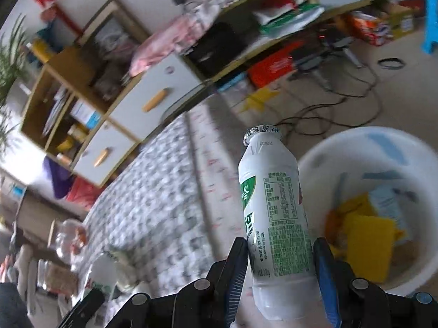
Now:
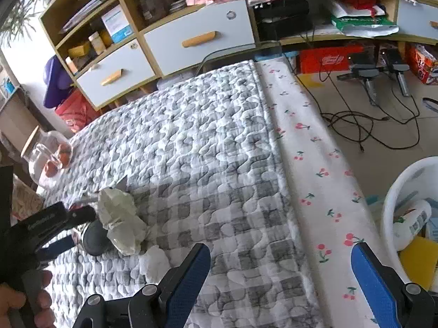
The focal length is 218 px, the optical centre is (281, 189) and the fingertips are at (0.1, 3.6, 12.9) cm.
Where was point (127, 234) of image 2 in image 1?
[123, 279]
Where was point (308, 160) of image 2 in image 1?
[216, 190]
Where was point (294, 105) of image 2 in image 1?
[209, 144]
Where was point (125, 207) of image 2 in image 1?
[121, 261]
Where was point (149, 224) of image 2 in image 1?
[138, 268]
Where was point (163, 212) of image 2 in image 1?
[143, 257]
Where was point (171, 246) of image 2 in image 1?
[149, 279]
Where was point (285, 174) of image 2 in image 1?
[202, 207]
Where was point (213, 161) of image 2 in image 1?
[162, 212]
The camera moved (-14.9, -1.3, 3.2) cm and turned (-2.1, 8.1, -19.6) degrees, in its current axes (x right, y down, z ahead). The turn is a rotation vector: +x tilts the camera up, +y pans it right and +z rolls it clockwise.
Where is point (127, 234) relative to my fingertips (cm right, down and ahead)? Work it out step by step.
In image 1: (123, 279)
Lens distortion: too large to triangulate
Depth ≈ 16.7 cm
Right of the camera ≈ -14.7 cm
Down from the camera ≈ 4.4 cm
Offset = (right, down, depth) - fingertips = (-14.7, 4.4, 16.7) - (0.1, 3.6, 12.9) = (-14.8, 0.8, 3.8) cm
Is that point where the fingertips would close? no
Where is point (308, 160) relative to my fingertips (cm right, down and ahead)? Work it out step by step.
In image 1: (216, 190)
Lens distortion: small
With the camera's turn undone = (216, 190) rotated by (2.1, -8.1, 19.6) degrees = (186, 153)
Shift in x = 186 - 308 = -122 px
Pixels from centre = 186 - 281 = -95 px
Depth = (focal length × move right - pixels from centre × move ahead) / shift = (218 × (-14.9) - (-95) × 3.2) / (-122) = (-3248.2 - (-304)) / (-122) = -2944.2 / (-122) = 24.1 cm
Right of the camera = (x - centre x) × depth / focal length = (308 - 281) × 24.1 / 218 = 3.0 cm
Down from the camera = (y - centre y) × depth / focal length = (160 - 189) × 24.1 / 218 = -3.2 cm
Offset = (right, down, depth) - fingertips = (3.0, -3.2, 24.1) - (0.1, 3.6, 12.9) = (2.9, -6.8, 11.2) cm
Is that point where the fingertips would close? no
